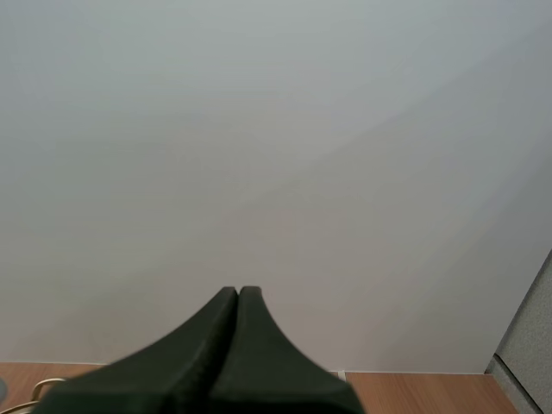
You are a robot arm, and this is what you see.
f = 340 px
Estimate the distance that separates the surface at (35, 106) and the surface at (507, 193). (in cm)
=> 57.7 cm.
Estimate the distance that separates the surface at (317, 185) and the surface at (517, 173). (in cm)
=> 25.3 cm.
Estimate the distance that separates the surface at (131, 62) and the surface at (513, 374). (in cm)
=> 71.0 cm.
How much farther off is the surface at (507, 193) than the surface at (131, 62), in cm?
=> 8.3 cm.
